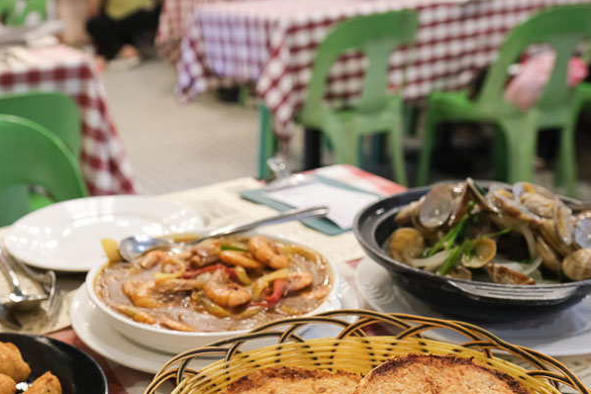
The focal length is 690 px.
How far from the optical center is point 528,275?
0.78 meters

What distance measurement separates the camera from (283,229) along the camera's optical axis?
3.62 ft

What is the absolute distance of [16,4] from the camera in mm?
5602

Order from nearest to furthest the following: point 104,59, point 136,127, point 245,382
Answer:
1. point 245,382
2. point 136,127
3. point 104,59

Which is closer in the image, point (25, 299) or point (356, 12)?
point (25, 299)

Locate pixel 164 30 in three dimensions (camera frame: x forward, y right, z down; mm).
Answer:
(5939, -1134, -1447)

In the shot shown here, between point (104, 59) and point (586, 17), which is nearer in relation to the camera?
point (586, 17)

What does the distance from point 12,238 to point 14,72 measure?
1257mm

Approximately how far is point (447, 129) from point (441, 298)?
3281 mm

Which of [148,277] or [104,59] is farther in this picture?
[104,59]

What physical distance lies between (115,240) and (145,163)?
3294 mm

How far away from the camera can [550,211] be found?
2.71 ft

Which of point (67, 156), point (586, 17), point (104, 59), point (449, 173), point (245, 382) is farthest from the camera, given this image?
point (104, 59)

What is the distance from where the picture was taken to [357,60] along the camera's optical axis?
10.1 ft

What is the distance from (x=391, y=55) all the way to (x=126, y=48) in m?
5.15

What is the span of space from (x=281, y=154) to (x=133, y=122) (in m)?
2.14

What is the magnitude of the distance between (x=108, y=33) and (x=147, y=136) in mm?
3447

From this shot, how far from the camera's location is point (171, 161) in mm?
4223

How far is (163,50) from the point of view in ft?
20.6

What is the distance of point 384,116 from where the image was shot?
10.2 feet

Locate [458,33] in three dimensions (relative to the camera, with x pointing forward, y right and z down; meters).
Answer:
(3.40, 0.77, -0.78)

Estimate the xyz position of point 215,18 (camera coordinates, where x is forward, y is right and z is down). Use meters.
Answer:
(3.55, -0.41, -0.92)

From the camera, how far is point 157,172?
13.2 ft
